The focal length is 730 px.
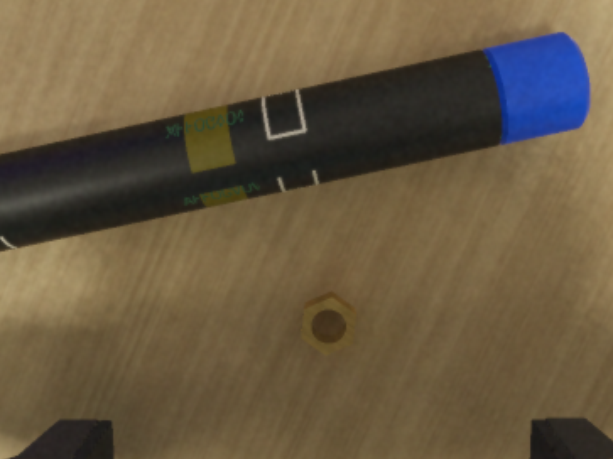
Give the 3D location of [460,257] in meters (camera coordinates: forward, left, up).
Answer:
(0.137, -0.029, -0.005)

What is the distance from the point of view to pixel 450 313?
13.8 cm

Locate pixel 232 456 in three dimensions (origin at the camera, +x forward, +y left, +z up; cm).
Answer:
(14.3, 1.5, -4.4)

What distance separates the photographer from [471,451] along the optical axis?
14.2 centimetres

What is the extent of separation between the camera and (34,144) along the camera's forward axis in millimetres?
135

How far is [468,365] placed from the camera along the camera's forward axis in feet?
0.46

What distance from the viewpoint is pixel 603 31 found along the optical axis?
13.0cm

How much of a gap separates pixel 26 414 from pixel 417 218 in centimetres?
8.5

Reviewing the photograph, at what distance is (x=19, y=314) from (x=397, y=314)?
0.07 meters

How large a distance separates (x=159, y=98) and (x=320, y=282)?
1.79 inches

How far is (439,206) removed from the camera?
13.5cm

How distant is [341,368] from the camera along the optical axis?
140 mm

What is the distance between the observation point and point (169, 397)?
14.2 centimetres
